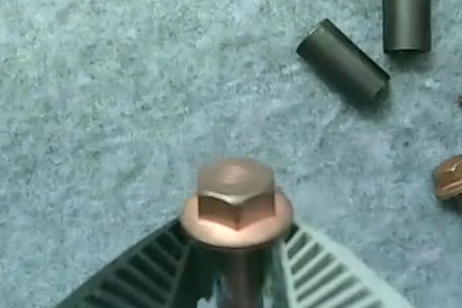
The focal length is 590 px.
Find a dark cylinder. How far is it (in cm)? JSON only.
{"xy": [407, 34], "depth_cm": 21.6}
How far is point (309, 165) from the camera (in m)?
0.236
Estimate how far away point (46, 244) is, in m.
0.253
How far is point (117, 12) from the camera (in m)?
0.247
